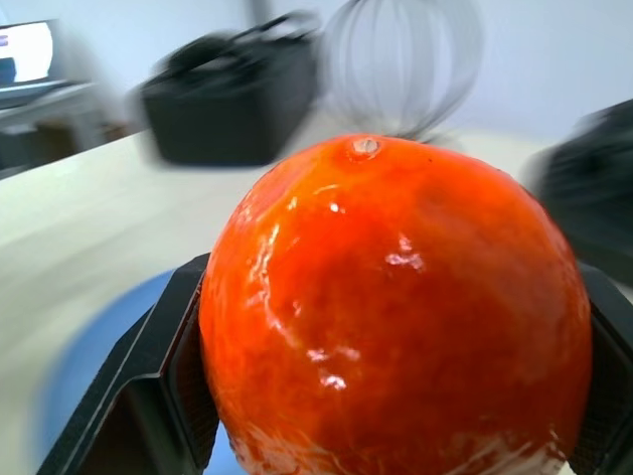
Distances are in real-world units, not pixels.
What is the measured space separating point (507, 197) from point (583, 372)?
2.9cm

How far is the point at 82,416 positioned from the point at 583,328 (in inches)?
2.93

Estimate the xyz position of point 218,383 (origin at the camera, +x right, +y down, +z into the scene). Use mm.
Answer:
(-15, 23, 61)

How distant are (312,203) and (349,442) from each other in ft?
0.110

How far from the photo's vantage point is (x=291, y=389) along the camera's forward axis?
55 mm

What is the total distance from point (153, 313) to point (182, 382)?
13 millimetres

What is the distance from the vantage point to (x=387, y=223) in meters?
0.055

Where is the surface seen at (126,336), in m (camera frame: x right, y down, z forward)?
(-0.030, 0.016, 0.063)

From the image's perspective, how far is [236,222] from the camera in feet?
0.217

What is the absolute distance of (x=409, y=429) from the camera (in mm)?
54

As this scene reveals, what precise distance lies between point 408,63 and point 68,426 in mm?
697

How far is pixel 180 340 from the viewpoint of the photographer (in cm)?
6.2

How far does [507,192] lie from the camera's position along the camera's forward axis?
0.203ft

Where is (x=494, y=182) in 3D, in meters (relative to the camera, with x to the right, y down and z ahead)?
(0.028, -0.009, 0.062)

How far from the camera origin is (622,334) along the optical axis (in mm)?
59

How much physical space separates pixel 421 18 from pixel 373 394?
26.10 inches

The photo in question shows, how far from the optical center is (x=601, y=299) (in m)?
0.066

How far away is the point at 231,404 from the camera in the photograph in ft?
0.198
